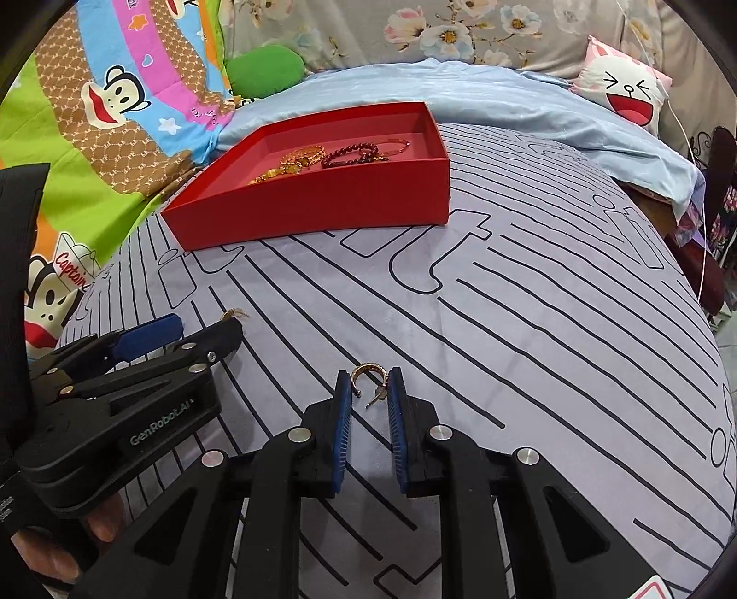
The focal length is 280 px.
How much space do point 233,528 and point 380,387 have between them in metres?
0.089

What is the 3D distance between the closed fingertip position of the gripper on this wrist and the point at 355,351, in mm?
22

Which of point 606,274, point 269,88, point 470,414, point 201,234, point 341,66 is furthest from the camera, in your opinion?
point 341,66

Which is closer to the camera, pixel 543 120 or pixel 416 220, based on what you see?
pixel 416 220

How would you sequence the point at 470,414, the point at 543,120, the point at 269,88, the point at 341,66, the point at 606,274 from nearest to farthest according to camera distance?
the point at 470,414 → the point at 606,274 → the point at 543,120 → the point at 269,88 → the point at 341,66

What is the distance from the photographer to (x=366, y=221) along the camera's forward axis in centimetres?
19.5

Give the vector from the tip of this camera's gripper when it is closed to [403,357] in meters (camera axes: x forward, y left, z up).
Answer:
(0.006, -0.015, 0.014)

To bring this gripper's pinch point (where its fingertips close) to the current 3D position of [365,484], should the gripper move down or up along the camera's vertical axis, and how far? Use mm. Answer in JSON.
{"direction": "down", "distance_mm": 34}

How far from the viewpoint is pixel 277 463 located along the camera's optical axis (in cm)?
6.2

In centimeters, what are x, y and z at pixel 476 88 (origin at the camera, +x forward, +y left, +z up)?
(46.6, -23.9, 49.9)

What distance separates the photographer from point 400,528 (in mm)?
87

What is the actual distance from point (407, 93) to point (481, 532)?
1.988ft

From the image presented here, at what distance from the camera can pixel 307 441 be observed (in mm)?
71

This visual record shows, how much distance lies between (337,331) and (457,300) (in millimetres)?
67

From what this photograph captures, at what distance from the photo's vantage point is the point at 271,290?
7.01 inches

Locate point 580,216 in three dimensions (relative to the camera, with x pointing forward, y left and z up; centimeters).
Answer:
(18.2, -17.6, 7.9)

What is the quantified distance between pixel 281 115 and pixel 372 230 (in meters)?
0.443

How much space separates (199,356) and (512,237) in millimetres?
200

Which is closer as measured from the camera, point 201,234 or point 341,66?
point 201,234

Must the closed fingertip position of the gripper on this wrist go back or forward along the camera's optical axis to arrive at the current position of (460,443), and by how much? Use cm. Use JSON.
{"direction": "back", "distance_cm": 6.1}

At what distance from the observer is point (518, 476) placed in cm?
5.5

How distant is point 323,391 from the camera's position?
13.0 cm

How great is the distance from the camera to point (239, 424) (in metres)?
0.124

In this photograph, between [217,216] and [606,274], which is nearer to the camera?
[606,274]

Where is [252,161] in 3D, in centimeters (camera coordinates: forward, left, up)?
(33.0, 16.1, 20.3)

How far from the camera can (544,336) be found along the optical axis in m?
0.127

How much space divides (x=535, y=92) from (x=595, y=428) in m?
0.832
